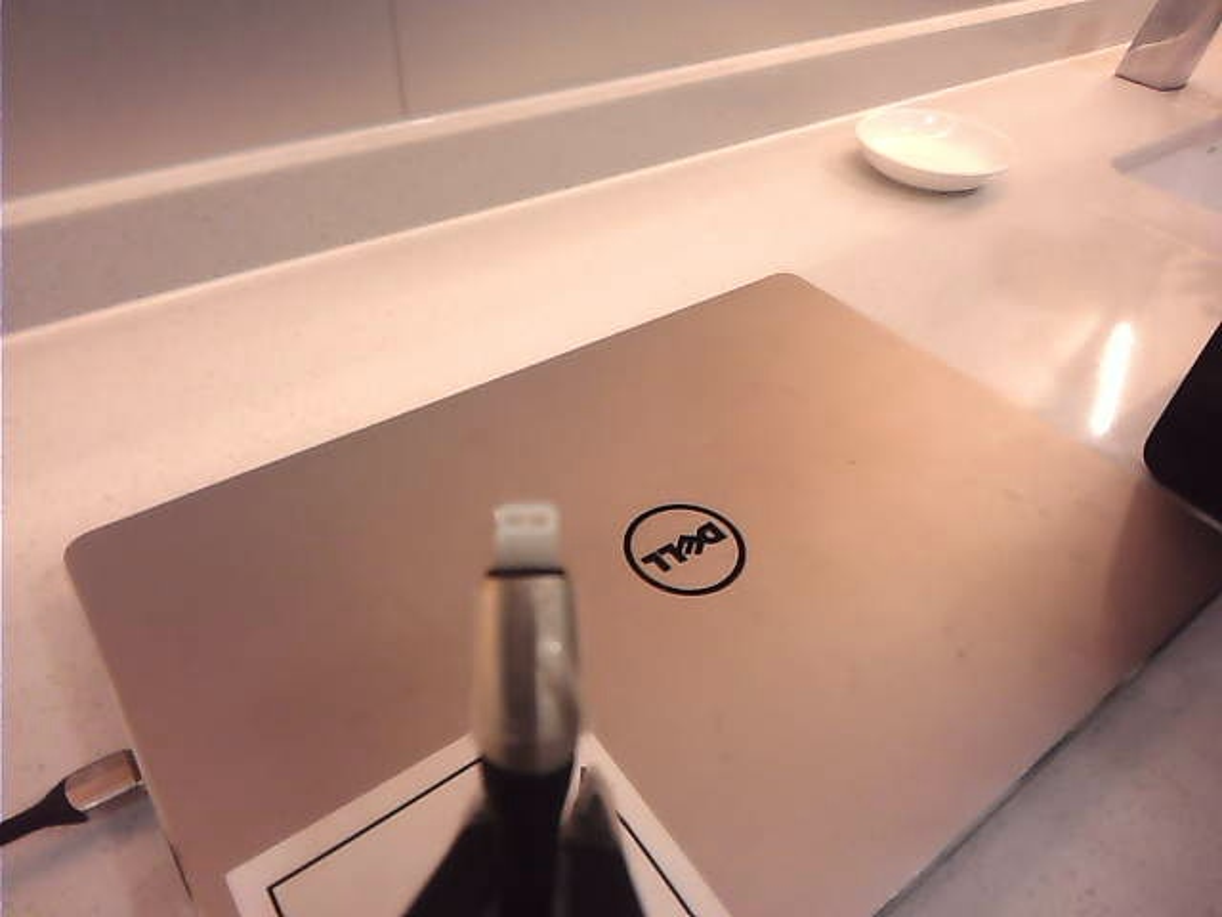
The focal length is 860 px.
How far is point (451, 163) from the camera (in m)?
0.47
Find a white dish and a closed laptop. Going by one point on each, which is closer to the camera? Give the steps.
White dish: at (934, 146), depth ~ 58.7 cm
Closed laptop: at (764, 652), depth ~ 25.5 cm
Comparison: 25.5 < 58.7
Closer to the camera: closed laptop
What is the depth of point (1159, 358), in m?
0.42
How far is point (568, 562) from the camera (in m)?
0.28
